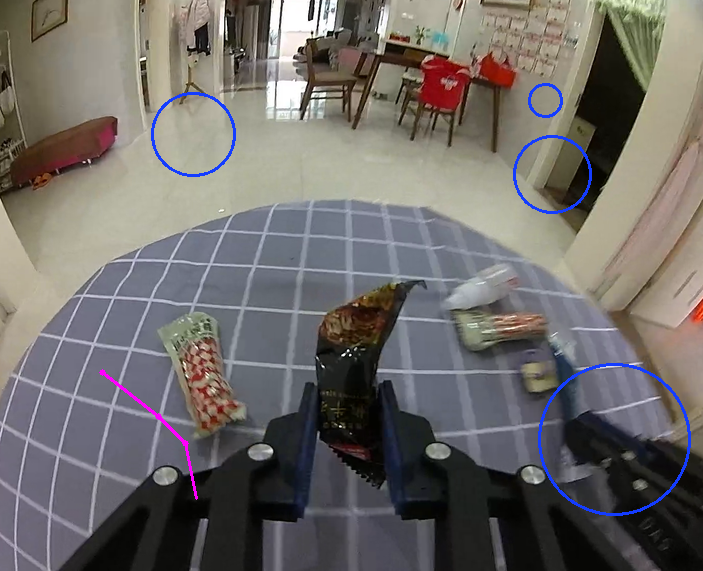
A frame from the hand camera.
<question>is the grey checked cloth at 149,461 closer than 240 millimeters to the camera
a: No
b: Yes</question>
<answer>b</answer>
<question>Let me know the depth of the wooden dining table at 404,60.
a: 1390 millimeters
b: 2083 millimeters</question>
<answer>b</answer>
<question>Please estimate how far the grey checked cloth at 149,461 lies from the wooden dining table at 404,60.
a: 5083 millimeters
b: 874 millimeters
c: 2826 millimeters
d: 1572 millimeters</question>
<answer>c</answer>
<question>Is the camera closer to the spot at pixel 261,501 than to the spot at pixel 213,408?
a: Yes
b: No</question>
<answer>a</answer>
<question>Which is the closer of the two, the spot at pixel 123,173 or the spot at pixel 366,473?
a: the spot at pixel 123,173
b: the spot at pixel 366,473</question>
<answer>b</answer>
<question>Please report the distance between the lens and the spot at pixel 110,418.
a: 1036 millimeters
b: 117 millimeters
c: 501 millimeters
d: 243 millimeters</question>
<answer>b</answer>
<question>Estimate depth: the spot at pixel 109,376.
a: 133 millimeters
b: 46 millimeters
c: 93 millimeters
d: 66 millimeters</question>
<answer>a</answer>
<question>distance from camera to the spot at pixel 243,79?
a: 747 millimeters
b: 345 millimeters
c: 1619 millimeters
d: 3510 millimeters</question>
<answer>d</answer>
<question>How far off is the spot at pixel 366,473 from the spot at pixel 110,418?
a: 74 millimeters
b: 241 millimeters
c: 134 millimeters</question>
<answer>c</answer>
